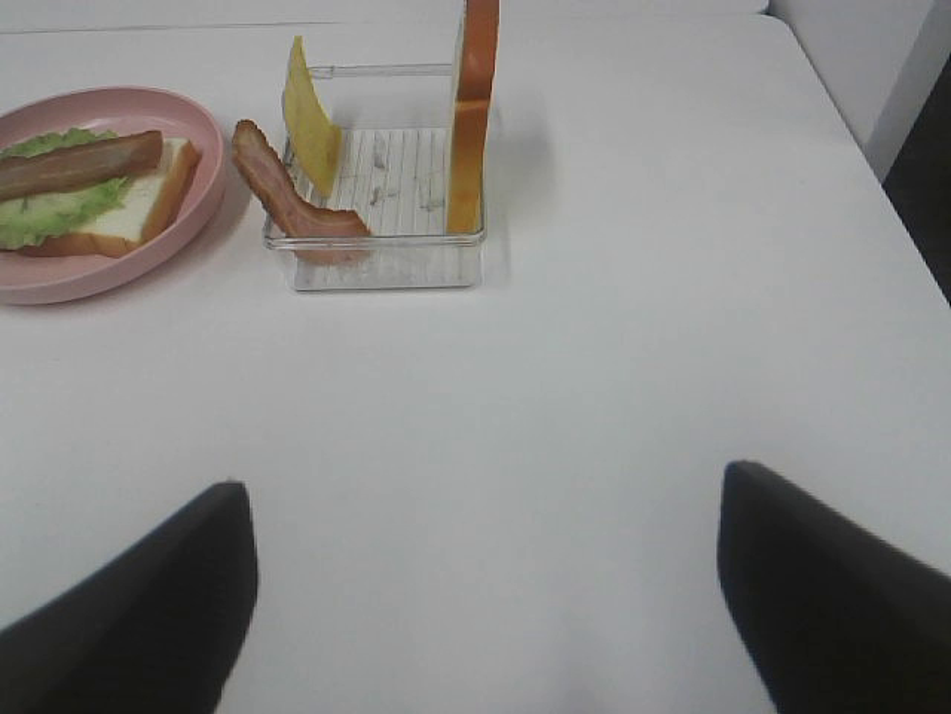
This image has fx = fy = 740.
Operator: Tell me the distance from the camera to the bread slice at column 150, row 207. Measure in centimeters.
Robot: 49.4 centimetres
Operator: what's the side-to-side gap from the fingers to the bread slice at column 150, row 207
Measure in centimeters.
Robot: left 20.7 centimetres
